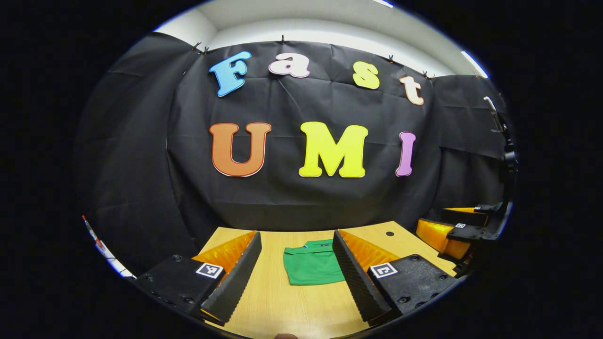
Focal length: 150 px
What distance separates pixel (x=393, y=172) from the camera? 74 cm
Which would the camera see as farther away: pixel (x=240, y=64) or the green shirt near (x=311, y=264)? pixel (x=240, y=64)
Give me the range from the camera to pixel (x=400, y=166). 73 cm
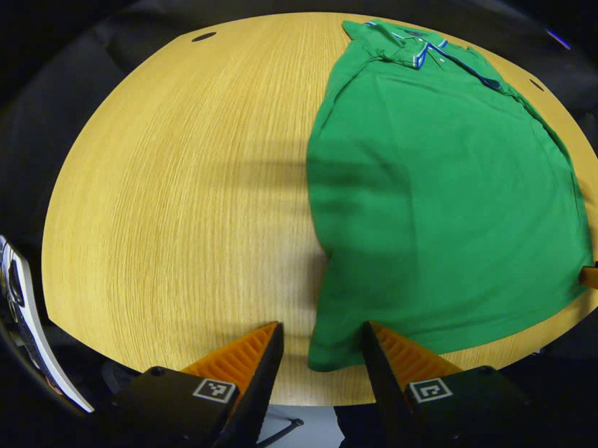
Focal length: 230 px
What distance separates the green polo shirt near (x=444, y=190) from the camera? 14 cm
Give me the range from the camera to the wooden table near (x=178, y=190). 15 cm
